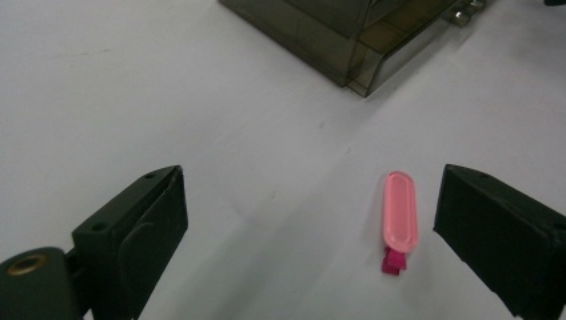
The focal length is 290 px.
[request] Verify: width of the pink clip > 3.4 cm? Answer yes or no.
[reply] no
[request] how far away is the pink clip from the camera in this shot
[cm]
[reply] around 14.4 cm
